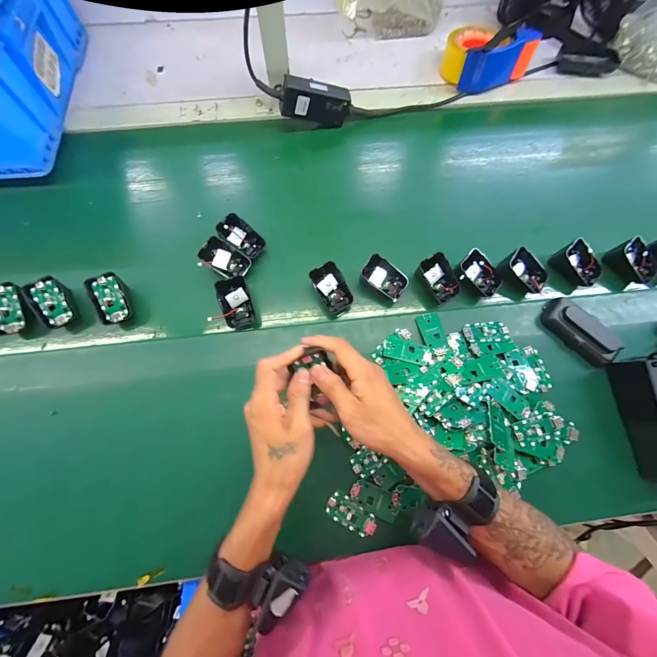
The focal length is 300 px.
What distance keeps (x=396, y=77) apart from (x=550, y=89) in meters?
0.369

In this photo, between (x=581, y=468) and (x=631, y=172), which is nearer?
(x=581, y=468)

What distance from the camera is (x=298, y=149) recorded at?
61.2 centimetres

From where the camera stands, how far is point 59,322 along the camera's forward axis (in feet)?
1.359

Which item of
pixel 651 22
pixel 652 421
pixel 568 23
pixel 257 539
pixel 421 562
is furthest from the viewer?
pixel 568 23

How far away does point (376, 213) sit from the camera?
0.659 meters

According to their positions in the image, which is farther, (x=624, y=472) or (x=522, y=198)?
(x=522, y=198)

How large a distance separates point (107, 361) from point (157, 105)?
483mm

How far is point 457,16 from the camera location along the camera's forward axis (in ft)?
2.138

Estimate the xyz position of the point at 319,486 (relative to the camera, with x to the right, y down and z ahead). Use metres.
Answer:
(-0.012, 0.203, 0.382)

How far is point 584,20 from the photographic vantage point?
0.618 metres

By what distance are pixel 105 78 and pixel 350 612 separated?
0.920 meters

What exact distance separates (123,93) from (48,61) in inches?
4.23

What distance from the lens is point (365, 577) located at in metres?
0.305

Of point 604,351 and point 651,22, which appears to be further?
point 651,22

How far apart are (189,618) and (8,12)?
0.812 m

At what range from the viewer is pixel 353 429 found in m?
0.284

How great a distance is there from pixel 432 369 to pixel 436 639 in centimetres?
26.2

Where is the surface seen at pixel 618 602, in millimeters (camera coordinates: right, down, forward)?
(224, 211, 229)

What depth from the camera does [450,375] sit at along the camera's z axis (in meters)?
0.398

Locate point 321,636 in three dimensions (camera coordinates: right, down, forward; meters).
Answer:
(-0.006, 0.262, 0.253)

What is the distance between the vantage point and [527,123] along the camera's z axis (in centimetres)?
62.3

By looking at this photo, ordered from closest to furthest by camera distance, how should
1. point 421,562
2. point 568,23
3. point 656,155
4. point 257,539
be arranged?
1. point 257,539
2. point 421,562
3. point 568,23
4. point 656,155
